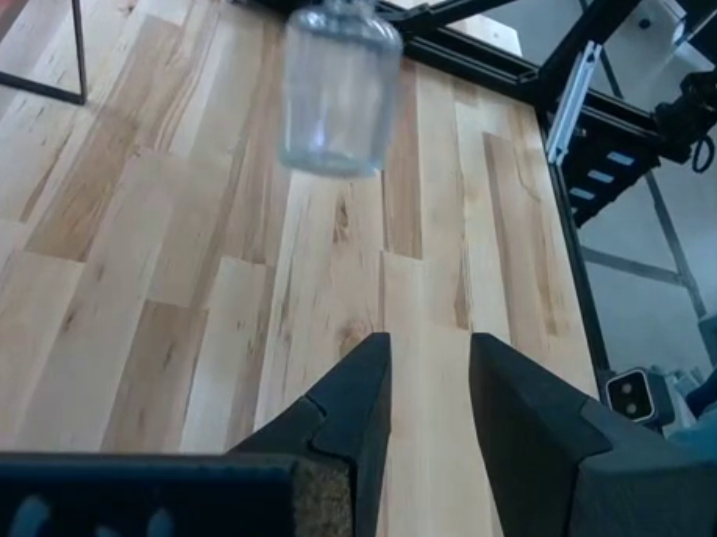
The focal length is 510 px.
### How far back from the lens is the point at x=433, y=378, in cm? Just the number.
41.5

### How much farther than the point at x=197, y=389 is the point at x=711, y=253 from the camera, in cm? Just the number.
193.3

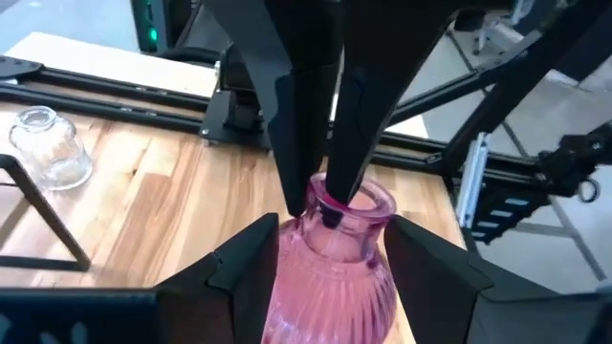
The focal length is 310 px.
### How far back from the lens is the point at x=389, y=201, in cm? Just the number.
11.0

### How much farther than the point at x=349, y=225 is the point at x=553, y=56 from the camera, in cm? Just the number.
27.9

